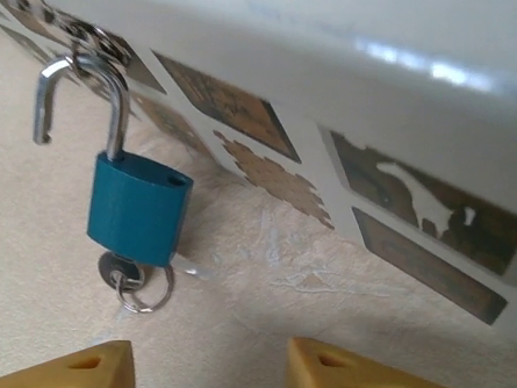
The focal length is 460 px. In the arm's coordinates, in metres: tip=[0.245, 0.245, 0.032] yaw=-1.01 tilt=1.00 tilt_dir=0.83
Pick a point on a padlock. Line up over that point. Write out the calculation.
Padlock: pixel (138, 195)
Where the gripper would land: (242, 371)
Offset right in the picture ~ -0.013 m
Offset up in the picture ~ 0.037 m
Picture right, in the arm's axes = (cos(yaw), sin(yaw)) = (cos(-1.01), sin(-1.01)) = (0.532, -0.847)
Picture up, in the arm's axes = (-sin(yaw), cos(yaw)) = (0.847, 0.532)
Move = offset right * picture right + offset up * picture up = -0.013 * (0.532, -0.847) + 0.037 * (0.847, 0.532) = (0.024, 0.031) m
Goal = tip + move = (0.245, 0.245) + (0.024, 0.031) = (0.269, 0.276) m
Length of the move = sqrt(0.024**2 + 0.031**2) = 0.039 m
Lined up already (within 0.02 m)? 0.039 >= 0.02, so no
